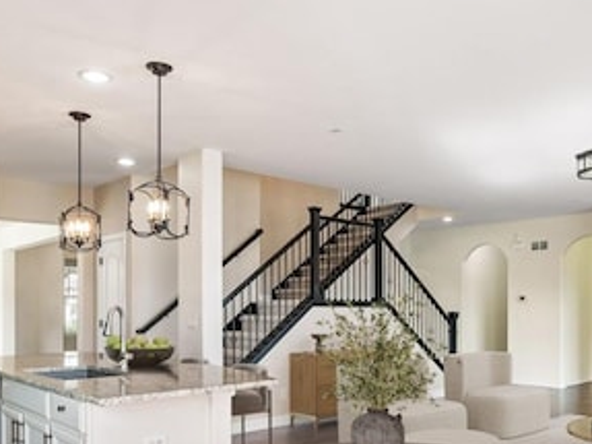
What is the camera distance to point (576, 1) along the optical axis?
2876 millimetres

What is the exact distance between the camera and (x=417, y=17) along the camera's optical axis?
10.1ft

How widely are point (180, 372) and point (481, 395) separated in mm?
2852

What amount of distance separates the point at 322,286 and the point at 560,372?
424 centimetres

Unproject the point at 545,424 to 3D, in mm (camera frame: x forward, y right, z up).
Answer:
(5500, 2348, -1892)

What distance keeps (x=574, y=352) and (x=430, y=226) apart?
3118mm

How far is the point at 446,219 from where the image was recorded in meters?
9.44

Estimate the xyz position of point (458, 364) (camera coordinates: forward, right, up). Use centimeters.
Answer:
(566, 154, -134)

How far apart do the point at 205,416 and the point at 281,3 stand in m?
2.04

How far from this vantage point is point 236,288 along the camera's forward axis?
7.43 metres

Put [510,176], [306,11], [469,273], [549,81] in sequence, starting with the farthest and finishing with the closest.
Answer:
1. [469,273]
2. [510,176]
3. [549,81]
4. [306,11]

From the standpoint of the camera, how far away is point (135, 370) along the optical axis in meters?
3.84

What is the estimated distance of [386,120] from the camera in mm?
4676

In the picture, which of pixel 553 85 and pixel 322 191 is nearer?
pixel 553 85

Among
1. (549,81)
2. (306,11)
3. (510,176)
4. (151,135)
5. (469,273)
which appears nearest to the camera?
(306,11)

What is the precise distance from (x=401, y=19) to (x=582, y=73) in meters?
1.31

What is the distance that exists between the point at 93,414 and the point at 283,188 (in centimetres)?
571

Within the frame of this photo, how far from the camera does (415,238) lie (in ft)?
36.2

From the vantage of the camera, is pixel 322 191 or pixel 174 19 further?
pixel 322 191

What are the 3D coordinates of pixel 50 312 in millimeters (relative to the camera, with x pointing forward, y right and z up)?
(9668, -3643, -1404)

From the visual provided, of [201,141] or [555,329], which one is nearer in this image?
[201,141]

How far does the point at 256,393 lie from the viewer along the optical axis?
498 centimetres

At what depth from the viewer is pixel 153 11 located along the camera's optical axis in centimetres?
313
